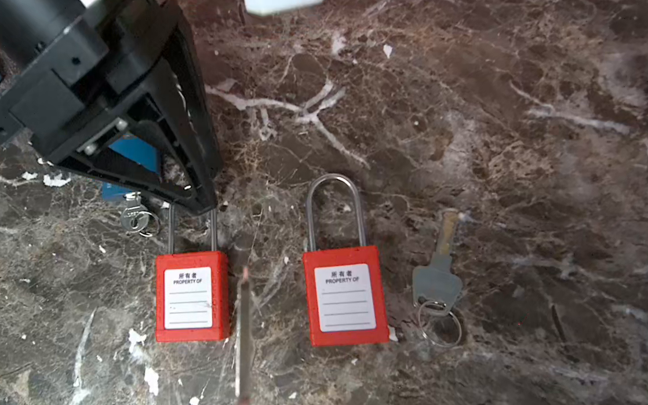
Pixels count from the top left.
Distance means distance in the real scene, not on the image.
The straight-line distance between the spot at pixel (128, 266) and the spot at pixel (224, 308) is 7.1 centimeters.
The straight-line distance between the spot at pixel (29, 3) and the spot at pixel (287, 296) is 17.6 centimeters.
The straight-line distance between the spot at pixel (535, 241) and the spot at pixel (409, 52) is 12.2 centimeters.
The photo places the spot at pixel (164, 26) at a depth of 16.6 centimeters.
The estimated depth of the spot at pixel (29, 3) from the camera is 12.5 centimeters.
